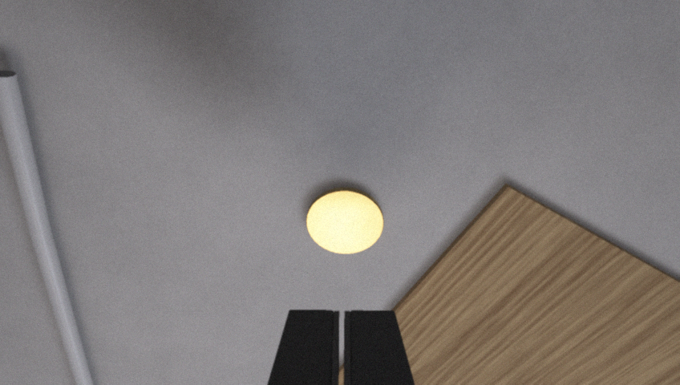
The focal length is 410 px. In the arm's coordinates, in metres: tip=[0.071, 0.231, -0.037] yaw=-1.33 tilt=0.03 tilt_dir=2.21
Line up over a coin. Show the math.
Coin: at (345, 220)
Spot straight below the gripper: (345, 237)
Gap right in the image ≈ 0.000 m
Gap up in the image ≈ 0.006 m
Image right, in the arm's axes = (cos(yaw), sin(yaw)) = (cos(-1.33), sin(-1.33)) = (0.238, -0.971)
Image up, in the arm's axes = (-sin(yaw), cos(yaw)) = (0.971, 0.238)
Move = gap right × image right + gap up × image up = 0.000 × (0.238, -0.971) + 0.006 × (0.971, 0.238) = (0.006, 0.001) m
New position = tip + move = (0.071, 0.231) + (0.006, 0.001) = (0.077, 0.232) m
Length of the move = √(0.006² + 0.001²) = 0.006 m
Already lined up (within 0.02 m)? 0.006 < 0.02, so yes
